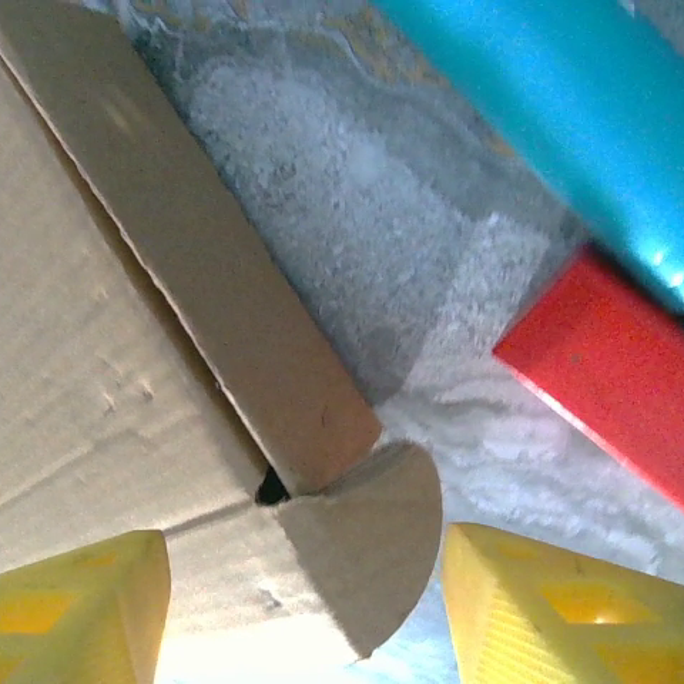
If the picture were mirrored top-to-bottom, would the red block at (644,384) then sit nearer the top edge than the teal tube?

yes

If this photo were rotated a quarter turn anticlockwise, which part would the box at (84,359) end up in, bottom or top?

bottom

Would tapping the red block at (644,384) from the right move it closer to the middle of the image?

yes

